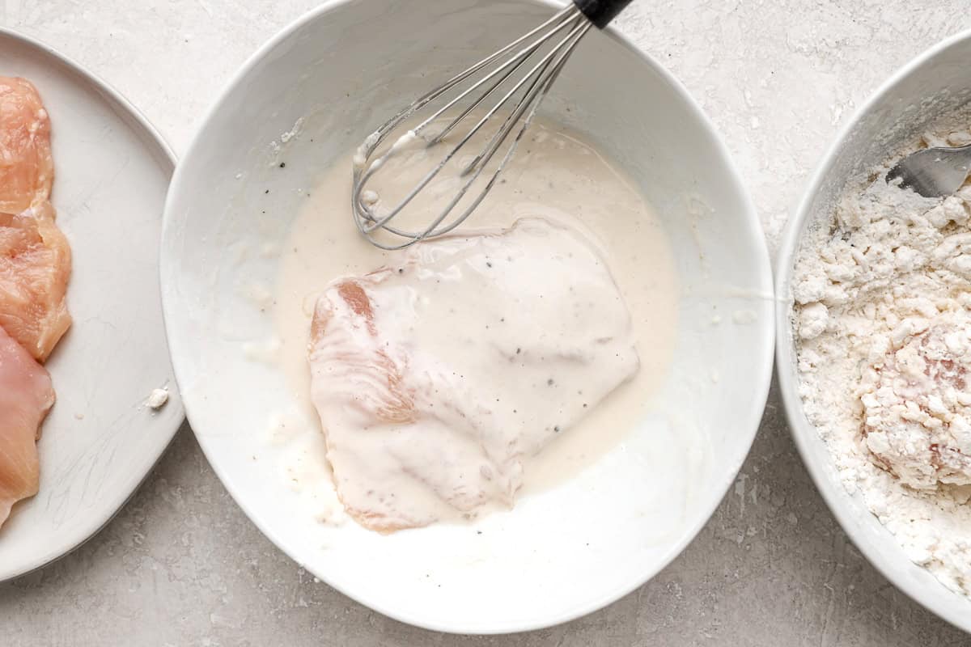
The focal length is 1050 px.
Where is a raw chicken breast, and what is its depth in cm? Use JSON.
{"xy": [461, 370], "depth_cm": 39.8}
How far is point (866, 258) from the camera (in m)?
0.39
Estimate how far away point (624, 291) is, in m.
0.41
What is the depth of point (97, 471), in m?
0.42
